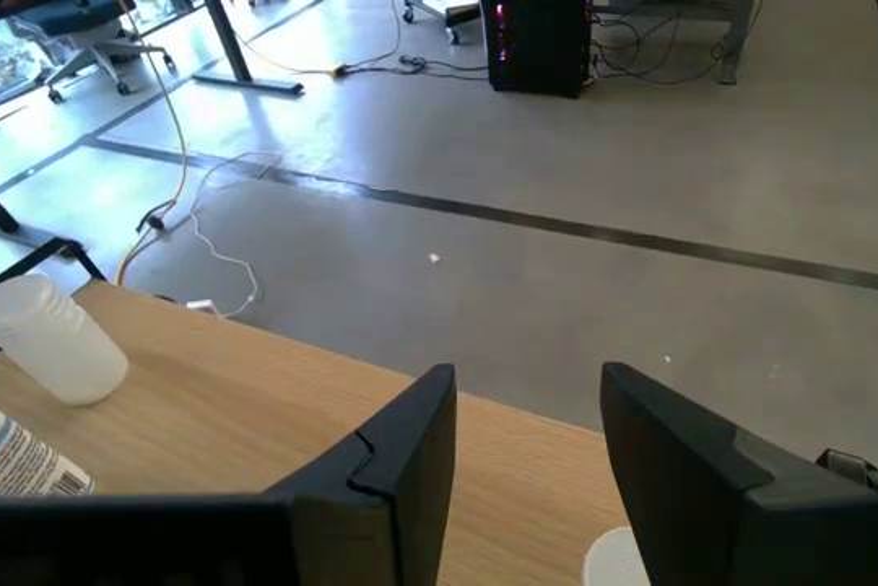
Question: how far left or right do the fingers have to go to be in line with the white bottle seen at (30,318)
Round it. Spell it out.
Answer: left by twenty centimetres

Question: Given the gripper's current pointing direction, how far ahead of the fingertips is the white bottle seen at (30,318)? Round it. Spell it out.
Answer: eleven centimetres

